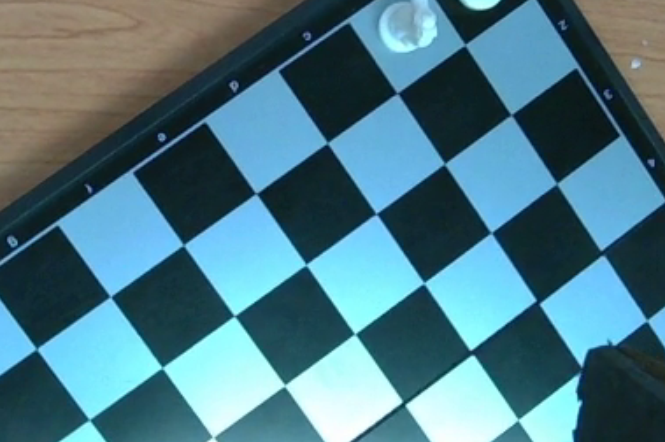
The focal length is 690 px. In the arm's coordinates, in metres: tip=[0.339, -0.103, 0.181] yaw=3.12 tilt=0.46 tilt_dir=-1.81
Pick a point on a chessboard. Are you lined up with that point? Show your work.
Chessboard: pixel (292, 323)
Spot straight below the gripper: (217, 243)
Offset right in the picture ~ 0.027 m
Offset up in the picture ~ -0.029 m
Picture right, in the arm's axes = (cos(yaw), sin(yaw)) = (cos(3.12), sin(3.12)) = (-1.000, 0.022)
Picture up, in the arm's axes = (-sin(yaw), cos(yaw)) = (-0.022, -1.000)
Move = offset right * picture right + offset up * picture up = 0.027 * (-1.000, 0.022) + (-0.029) * (-0.022, -1.000) = (-0.026, 0.030) m
Target = tip + move = (0.339, -0.103) + (-0.026, 0.030) = (0.313, -0.073) m
Distance to move = sqrt((-0.026)**2 + 0.030**2) = 0.040 m
Lined up (within 0.02 m)? 0.040 >= 0.02, so no
